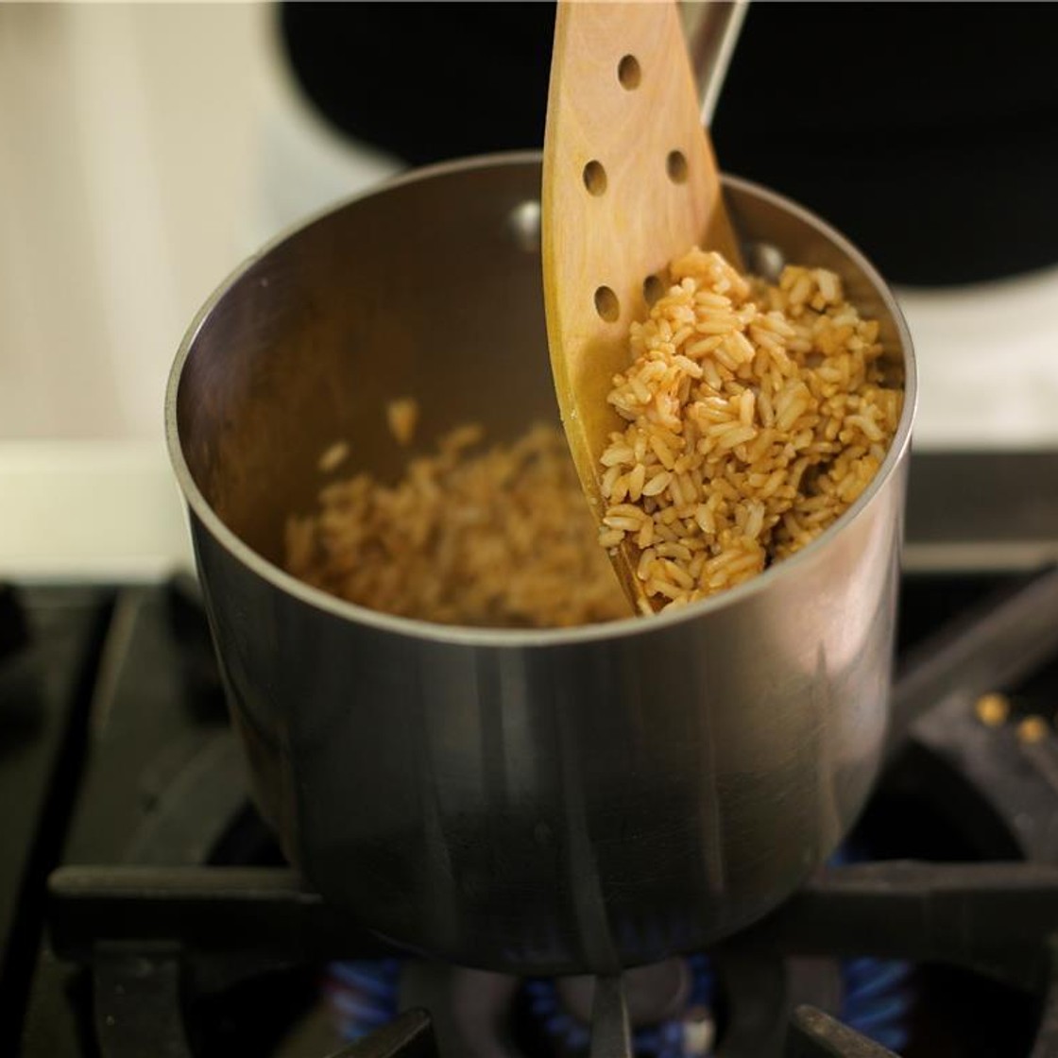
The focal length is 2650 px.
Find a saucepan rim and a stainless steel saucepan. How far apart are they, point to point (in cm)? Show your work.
Saucepan rim: pixel (518, 635), depth ≈ 59.7 cm
Stainless steel saucepan: pixel (512, 719), depth ≈ 61.2 cm
Gap in the image plane ≈ 2.0 cm
Depth gap = 61.2 - 59.7 = 1.5 cm
Distance = √(gap in the image plane² + depth gap²) = √(2.0² + 1.5²) = 2.5 cm
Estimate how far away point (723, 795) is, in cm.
64.7
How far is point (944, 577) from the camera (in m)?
0.891
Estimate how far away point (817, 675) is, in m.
0.644
